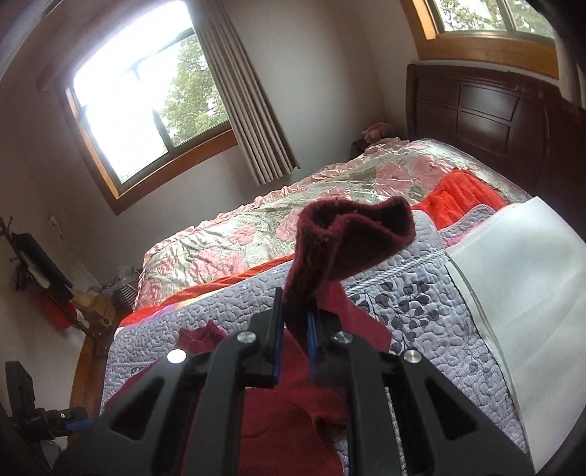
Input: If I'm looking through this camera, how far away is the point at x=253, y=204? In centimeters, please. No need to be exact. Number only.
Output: 134
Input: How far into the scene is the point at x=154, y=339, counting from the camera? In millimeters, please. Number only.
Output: 507
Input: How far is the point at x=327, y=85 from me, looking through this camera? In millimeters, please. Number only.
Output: 1441
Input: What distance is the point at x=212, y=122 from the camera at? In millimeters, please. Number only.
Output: 1574
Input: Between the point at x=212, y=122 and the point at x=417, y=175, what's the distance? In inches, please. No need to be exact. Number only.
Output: 61
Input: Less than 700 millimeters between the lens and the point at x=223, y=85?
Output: no
